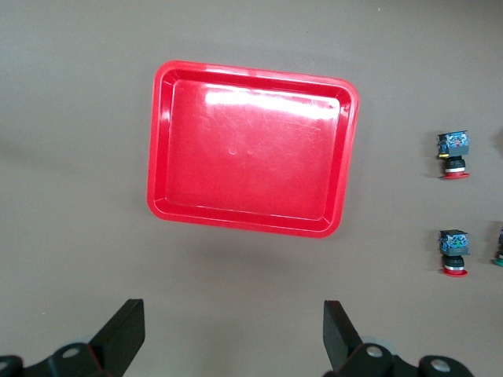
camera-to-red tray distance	52.9 cm
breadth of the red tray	33.0 cm
